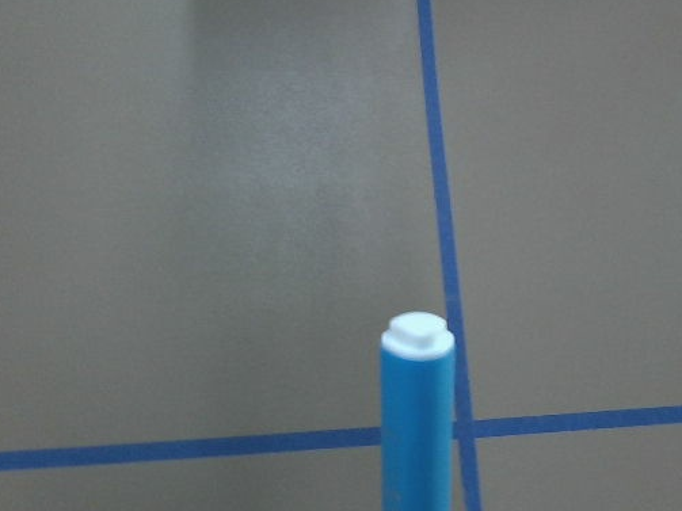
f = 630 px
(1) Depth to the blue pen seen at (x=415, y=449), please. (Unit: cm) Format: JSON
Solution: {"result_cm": 13.6}
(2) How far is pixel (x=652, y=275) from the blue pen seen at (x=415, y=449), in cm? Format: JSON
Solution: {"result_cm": 32.6}
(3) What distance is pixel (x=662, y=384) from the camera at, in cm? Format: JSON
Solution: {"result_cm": 37.9}
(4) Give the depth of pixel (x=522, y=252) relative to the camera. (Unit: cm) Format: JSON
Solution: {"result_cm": 40.1}
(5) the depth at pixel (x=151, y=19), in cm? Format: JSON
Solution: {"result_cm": 43.8}
